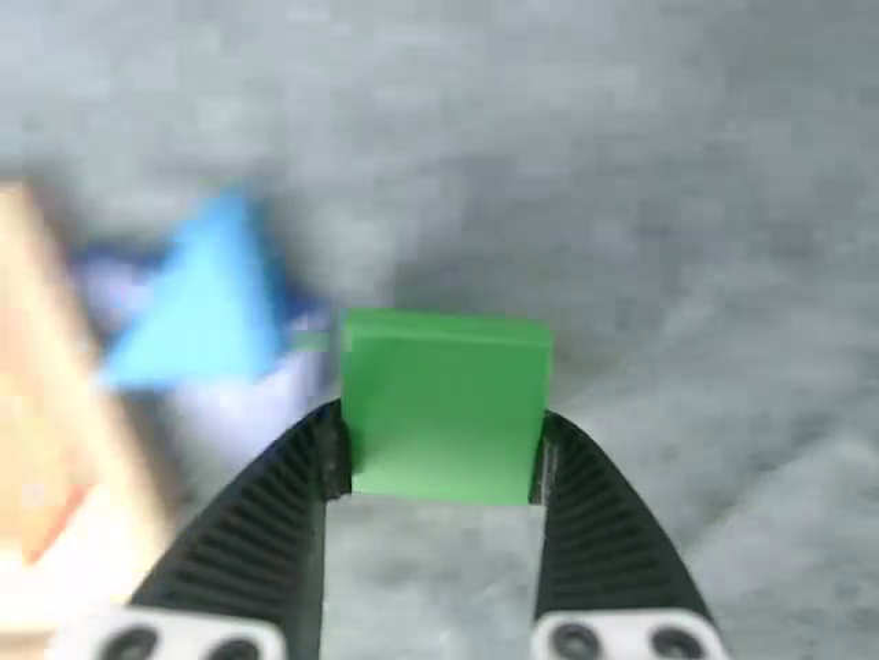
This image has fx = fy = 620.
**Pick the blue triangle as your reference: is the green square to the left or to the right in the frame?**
right

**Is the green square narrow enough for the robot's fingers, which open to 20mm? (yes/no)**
no

